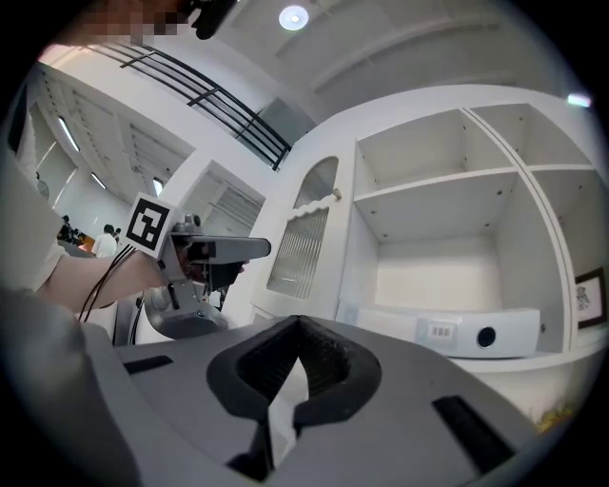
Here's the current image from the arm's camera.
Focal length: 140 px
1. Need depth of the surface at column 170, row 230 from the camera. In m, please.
Close to 0.126 metres.
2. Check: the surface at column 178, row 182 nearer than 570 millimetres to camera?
No
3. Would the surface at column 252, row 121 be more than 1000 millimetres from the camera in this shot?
Yes
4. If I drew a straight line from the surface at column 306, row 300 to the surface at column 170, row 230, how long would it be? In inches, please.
Roughly 10.3 inches.
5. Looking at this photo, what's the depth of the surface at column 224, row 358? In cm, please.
About 4.9 centimetres from the camera.
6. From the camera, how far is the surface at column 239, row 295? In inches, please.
The camera is 42.3 inches from the surface at column 239, row 295.
